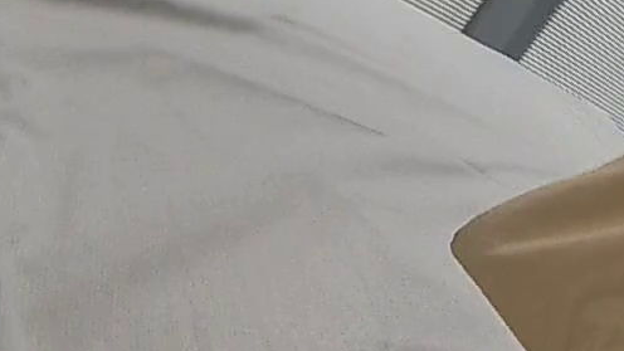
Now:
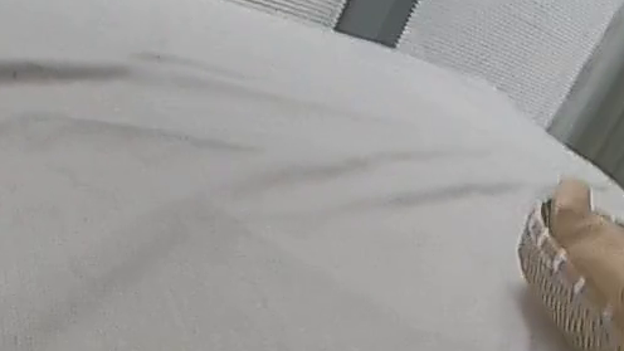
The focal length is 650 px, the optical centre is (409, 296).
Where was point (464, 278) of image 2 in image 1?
hidden
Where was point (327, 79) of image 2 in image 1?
[455, 79]
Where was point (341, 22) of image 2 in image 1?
[468, 31]
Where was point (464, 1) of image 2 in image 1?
[589, 36]
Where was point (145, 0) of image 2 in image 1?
out of view
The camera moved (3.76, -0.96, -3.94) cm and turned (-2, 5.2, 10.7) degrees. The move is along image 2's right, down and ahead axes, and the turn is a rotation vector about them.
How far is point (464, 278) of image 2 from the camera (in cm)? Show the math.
Same point in image 1: hidden, so can't triangulate
Depth by eye ≈ 63.2 cm
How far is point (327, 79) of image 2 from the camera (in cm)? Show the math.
Same point in image 1: (455, 79)
Lens distortion: too large to triangulate
Depth by eye ≈ 97.2 cm
